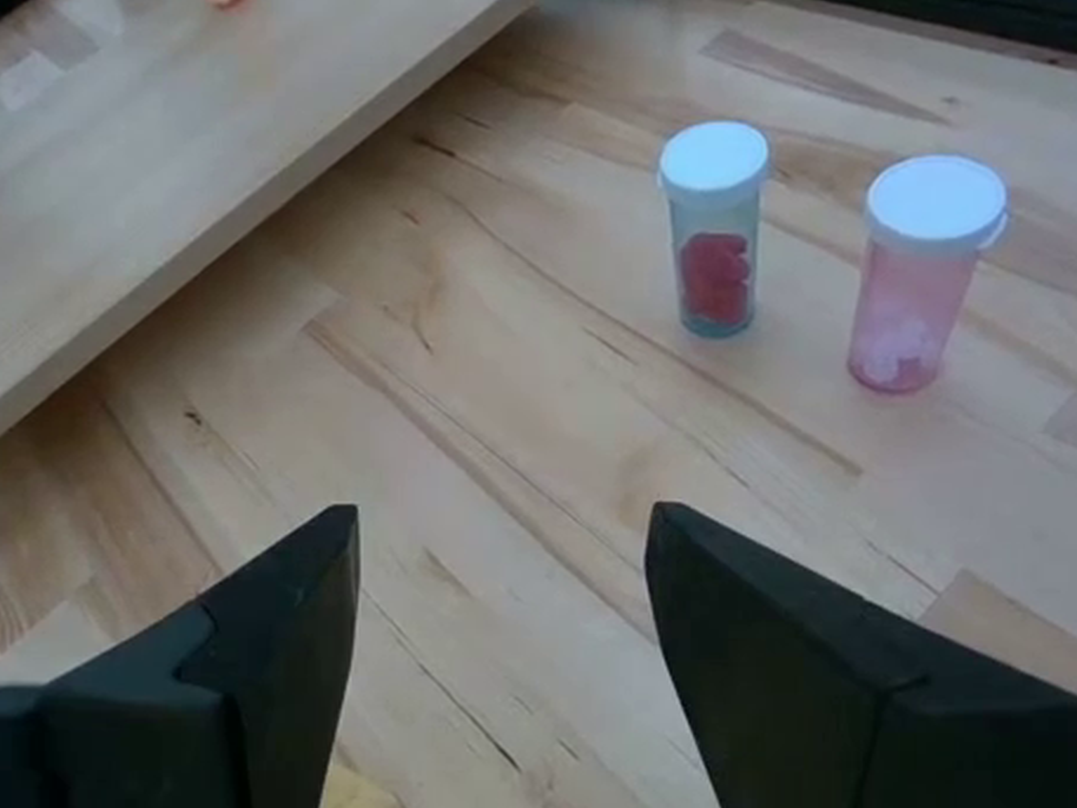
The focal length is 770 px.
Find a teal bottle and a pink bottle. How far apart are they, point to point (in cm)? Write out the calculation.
Teal bottle: pixel (717, 227), depth ~ 20.2 cm
Pink bottle: pixel (922, 274), depth ~ 17.5 cm
Difference in the image plane ~ 4.1 cm
Depth difference = 20.2 - 17.5 = 2.7 cm
Distance = sqrt(difference in the image plane**2 + depth difference**2) = sqrt(4.1**2 + 2.7**2) = 4.9 cm
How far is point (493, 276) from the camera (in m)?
0.284
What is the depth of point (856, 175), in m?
0.261
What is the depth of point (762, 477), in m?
0.212
